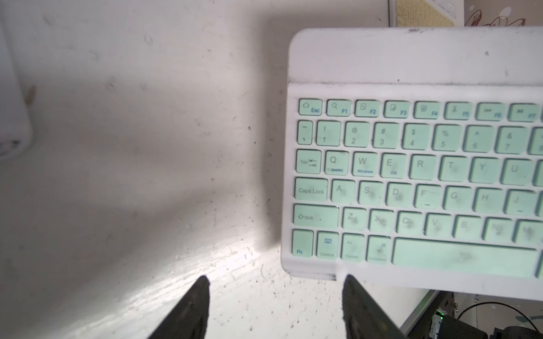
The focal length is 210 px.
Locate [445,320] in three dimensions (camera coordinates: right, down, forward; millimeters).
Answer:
(285, 231, 336)

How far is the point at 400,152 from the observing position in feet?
0.399

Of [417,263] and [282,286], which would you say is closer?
[417,263]

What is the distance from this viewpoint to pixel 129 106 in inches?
4.31

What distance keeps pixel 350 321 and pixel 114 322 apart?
117mm

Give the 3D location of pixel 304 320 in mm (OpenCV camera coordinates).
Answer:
(29, 126, 184)

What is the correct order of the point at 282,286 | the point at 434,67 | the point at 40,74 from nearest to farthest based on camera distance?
the point at 40,74 < the point at 434,67 < the point at 282,286

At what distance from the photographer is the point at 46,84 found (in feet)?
0.303

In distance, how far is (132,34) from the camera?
0.358 feet

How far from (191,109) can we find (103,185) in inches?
2.33

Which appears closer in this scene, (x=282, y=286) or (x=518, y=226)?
(x=518, y=226)

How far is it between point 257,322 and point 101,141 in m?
0.150

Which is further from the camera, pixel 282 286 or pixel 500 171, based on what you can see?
pixel 282 286

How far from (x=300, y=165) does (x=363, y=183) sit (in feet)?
0.130

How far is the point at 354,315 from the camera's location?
8.2 cm

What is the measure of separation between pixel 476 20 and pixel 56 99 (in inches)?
29.69

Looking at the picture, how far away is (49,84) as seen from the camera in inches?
3.66

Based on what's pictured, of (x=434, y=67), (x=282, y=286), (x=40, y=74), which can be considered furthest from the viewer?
(x=282, y=286)

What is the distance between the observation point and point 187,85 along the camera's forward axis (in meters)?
0.125

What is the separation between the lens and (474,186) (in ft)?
0.387

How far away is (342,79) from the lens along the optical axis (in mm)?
121

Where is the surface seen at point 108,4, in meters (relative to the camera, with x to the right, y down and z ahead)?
(-0.081, -0.077, 0.103)
